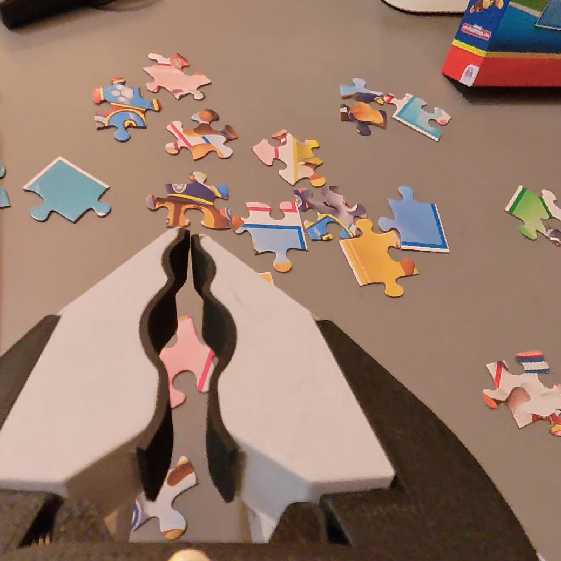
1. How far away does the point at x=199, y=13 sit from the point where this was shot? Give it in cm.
Close to 34.9 centimeters.
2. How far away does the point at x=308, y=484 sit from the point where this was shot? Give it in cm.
Close to 6.6 centimeters.
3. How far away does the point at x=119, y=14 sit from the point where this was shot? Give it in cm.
Close to 32.5 centimeters.
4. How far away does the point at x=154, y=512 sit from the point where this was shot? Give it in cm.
Close to 17.9 centimeters.
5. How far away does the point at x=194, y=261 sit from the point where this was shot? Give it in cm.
Close to 12.3 centimeters.
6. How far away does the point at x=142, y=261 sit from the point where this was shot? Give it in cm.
Close to 11.1 centimeters.
